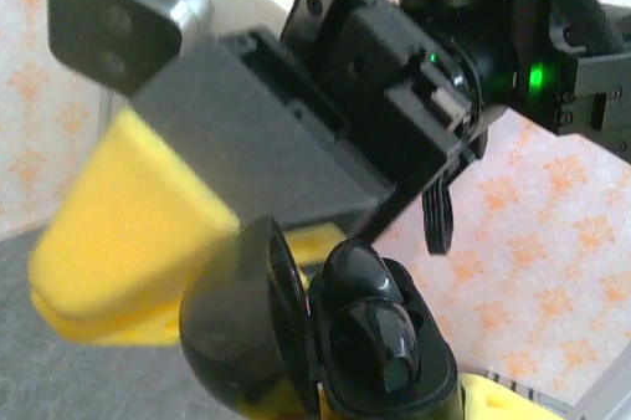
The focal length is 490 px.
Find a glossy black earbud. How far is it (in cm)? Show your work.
Position in the image: (373, 336)
Edge pixels: (366, 299), (381, 387)
Span in the image = √((381 − 366)² + (387 − 299)²) = 89 px
Real span ≈ 1.2 cm
Depth = focal length × real span / span in the image = 490 × 1.2 / 89 = 6.6 cm
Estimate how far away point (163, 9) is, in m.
0.145
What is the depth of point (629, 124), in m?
0.209
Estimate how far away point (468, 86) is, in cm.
18.4
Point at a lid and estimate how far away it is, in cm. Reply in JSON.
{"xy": [242, 321], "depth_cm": 6.1}
